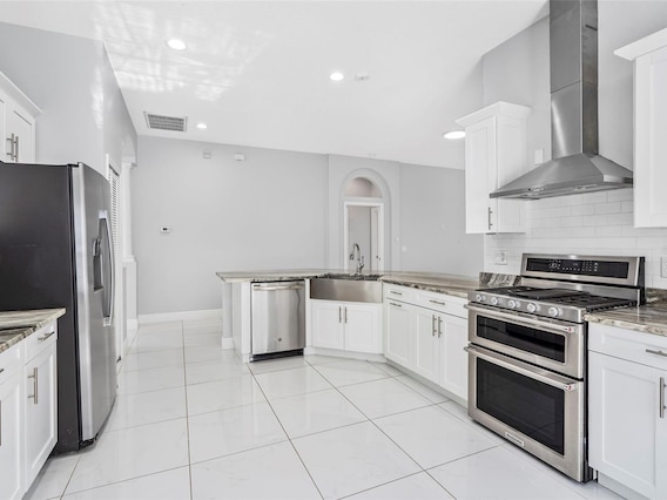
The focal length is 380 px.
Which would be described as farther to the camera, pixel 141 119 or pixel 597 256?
pixel 141 119

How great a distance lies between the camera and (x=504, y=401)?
2406 mm

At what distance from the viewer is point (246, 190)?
21.5ft

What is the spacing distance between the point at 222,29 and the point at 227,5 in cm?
32

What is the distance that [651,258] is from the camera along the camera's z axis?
2.22 meters

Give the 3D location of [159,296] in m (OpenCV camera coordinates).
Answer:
(-2.73, 0.73, 5.95)

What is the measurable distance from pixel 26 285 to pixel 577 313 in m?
3.00

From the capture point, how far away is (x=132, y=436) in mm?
2484

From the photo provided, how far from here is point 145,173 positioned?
5.84 meters

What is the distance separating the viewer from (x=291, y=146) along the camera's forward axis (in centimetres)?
656

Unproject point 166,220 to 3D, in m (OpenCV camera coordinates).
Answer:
(-2.64, -0.47, 6.00)

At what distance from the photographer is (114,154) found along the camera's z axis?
371cm

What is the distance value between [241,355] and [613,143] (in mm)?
3606

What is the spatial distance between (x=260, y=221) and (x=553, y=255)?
490cm

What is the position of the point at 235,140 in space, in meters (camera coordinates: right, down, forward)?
(-1.58, -1.77, 6.14)

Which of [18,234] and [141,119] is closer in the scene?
[18,234]

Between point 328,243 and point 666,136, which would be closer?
point 666,136

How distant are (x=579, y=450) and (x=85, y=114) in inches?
159

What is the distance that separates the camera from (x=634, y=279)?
2.24 metres

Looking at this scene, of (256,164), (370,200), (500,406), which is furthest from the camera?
(370,200)

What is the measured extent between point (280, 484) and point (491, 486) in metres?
1.10

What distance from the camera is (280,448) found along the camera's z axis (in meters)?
2.33

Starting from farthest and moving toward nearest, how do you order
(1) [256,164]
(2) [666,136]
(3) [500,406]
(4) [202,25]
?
(1) [256,164] > (4) [202,25] > (3) [500,406] > (2) [666,136]
